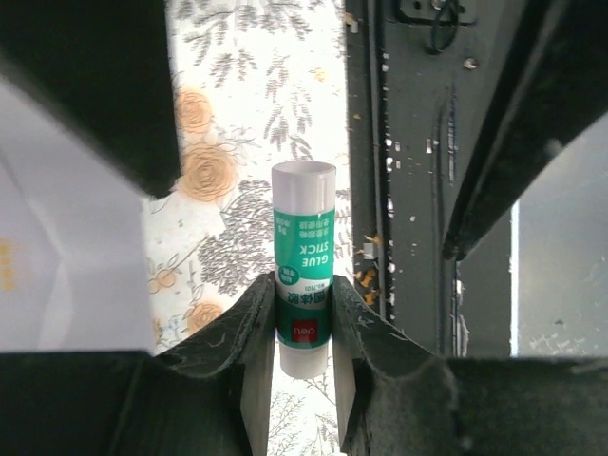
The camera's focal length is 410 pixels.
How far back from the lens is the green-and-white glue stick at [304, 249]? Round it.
about 12 cm
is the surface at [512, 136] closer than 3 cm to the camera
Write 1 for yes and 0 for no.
0
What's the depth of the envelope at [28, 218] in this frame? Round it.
about 25 cm
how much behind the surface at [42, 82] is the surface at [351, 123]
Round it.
about 25 cm
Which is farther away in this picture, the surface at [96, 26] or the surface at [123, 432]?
the surface at [96, 26]
